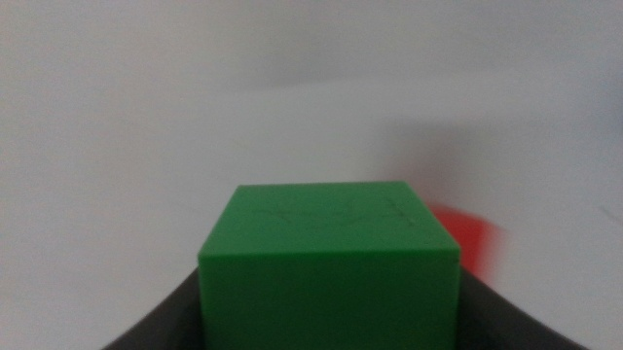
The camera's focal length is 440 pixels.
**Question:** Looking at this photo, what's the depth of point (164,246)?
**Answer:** About 22.1 cm.

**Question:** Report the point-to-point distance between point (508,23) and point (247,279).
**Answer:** About 21.0 cm.

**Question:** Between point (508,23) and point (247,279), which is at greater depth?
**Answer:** Point (508,23).

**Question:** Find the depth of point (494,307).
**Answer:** About 8.6 cm.

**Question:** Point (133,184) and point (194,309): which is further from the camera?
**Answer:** Point (133,184).

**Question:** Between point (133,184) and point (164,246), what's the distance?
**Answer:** About 3.4 cm.

